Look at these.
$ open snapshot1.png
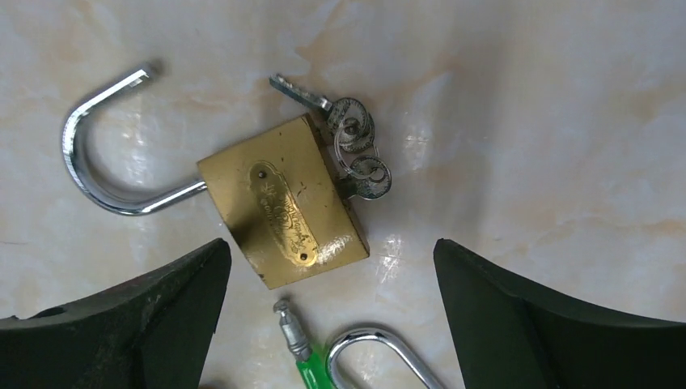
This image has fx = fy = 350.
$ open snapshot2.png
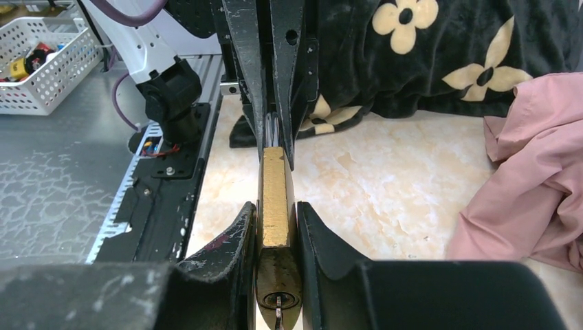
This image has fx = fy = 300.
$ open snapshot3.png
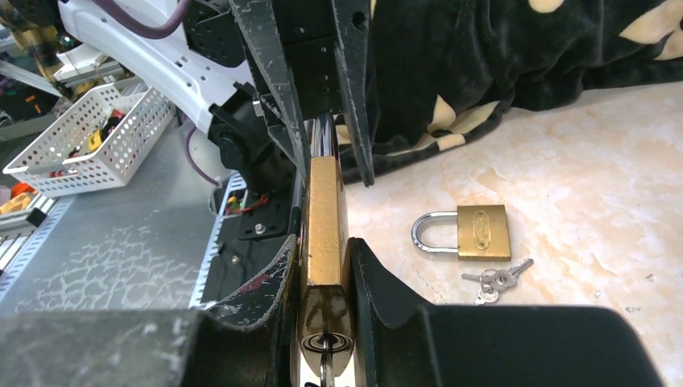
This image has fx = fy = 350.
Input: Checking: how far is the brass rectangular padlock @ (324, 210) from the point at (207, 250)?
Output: about 16.3 inches
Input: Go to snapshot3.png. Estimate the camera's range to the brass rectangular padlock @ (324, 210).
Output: about 4.0 inches
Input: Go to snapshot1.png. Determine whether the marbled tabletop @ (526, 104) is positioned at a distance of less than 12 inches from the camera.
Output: yes
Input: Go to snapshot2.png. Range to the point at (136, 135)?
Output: about 22.4 inches
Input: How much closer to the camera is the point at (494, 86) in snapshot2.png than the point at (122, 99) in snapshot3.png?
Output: 11.4 inches
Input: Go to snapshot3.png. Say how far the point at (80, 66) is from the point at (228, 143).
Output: about 43.0 inches
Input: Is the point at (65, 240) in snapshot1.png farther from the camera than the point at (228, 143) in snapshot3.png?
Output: no
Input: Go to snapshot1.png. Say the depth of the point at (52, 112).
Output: about 6.1 inches
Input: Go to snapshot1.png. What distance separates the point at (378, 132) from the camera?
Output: about 6.0 inches
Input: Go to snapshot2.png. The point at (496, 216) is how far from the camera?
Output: about 14.9 inches
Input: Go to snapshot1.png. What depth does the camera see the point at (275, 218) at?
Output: about 5.8 inches
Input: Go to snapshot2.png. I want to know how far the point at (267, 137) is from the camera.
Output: about 7.1 inches
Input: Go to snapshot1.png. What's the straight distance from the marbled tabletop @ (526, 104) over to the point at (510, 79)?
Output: about 0.5 inches
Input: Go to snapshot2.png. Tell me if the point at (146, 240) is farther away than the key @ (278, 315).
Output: yes
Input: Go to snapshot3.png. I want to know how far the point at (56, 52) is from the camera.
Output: about 44.2 inches
